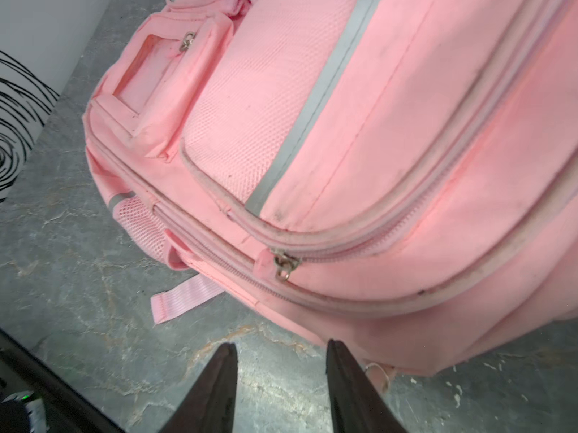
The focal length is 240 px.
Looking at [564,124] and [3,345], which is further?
[3,345]

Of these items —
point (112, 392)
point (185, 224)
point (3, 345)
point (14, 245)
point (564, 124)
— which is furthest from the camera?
point (14, 245)

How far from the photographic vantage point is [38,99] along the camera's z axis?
406 mm

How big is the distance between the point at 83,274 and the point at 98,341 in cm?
7.7

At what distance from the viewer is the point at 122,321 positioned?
24.4 cm

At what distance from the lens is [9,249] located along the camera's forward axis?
318 mm

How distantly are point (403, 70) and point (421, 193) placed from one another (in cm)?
4.9

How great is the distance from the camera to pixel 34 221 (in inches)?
12.58

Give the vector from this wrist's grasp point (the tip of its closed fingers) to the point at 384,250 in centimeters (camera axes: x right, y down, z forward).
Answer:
(4.4, -3.6, 0.8)

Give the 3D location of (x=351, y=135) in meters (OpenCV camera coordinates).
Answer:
(0.027, -0.033, 0.106)

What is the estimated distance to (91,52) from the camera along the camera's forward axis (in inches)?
15.34

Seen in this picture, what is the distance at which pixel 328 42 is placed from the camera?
0.116m

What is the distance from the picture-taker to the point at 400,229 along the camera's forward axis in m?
0.098

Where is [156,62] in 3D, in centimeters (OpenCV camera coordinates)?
(-12.2, -13.3, 21.7)

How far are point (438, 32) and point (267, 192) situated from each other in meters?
0.092

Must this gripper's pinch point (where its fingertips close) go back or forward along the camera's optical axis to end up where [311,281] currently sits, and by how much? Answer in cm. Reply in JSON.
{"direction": "forward", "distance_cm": 1.8}

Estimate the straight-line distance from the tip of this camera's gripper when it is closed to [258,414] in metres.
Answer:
0.139

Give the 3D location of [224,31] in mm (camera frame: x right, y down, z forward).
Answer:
(-46, -123, 169)

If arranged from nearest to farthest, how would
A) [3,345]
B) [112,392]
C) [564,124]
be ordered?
[564,124], [112,392], [3,345]

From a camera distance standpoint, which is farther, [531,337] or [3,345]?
[3,345]

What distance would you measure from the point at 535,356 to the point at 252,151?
214 millimetres

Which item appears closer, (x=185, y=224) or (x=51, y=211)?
(x=185, y=224)

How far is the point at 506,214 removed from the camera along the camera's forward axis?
0.297ft

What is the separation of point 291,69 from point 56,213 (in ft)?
1.216

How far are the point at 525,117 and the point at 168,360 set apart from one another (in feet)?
0.934

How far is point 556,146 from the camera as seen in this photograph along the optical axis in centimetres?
8.6

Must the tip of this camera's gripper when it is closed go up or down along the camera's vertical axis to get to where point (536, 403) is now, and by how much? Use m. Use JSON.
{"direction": "down", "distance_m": 0.058}
